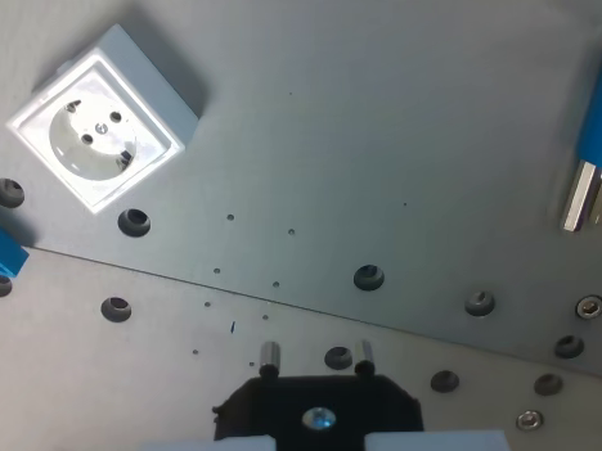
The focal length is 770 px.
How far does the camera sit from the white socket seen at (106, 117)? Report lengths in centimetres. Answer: It's 38.4 cm away.
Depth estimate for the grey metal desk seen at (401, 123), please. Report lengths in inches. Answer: That's 16.7 in.
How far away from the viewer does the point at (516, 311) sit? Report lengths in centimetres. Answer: Roughly 47.9 cm.
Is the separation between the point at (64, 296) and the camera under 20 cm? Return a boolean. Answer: False
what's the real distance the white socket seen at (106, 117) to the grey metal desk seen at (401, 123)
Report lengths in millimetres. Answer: Estimated: 154 mm.
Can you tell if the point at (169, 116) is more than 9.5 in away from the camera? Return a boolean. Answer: True
